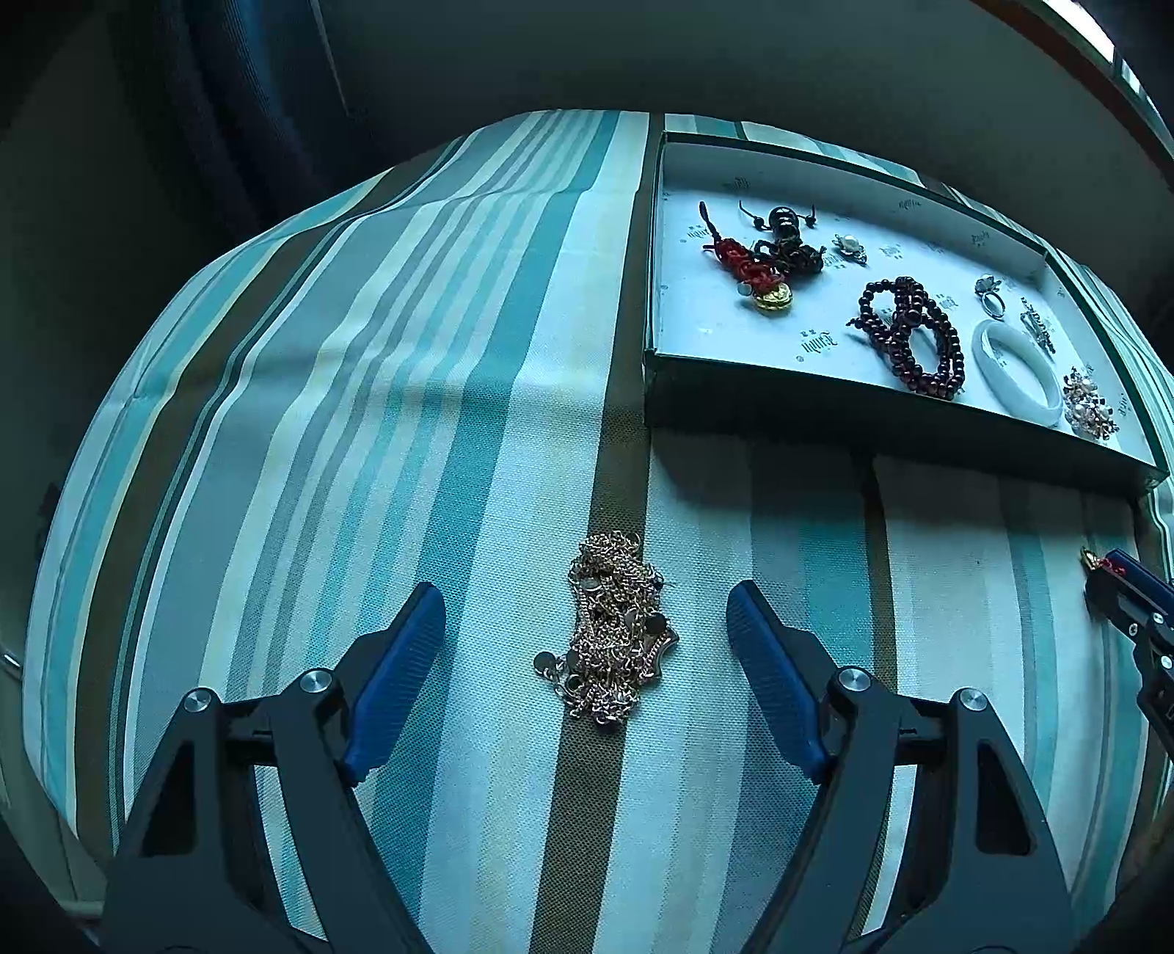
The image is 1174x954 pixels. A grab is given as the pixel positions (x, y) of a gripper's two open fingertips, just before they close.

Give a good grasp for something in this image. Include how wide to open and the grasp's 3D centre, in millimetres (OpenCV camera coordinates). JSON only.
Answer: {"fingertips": [[679, 222], [807, 318]], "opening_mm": 89, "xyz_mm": [72, -99, 188]}

